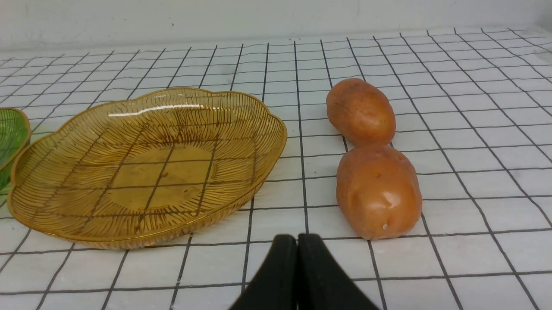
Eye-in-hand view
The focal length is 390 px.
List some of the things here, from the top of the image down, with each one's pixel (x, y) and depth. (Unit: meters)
brown potato: [357, 109]; 0.389 m
green plastic basket: [15, 131]; 0.452 m
amber plastic basket: [151, 168]; 0.415 m
brown potato: [378, 194]; 0.282 m

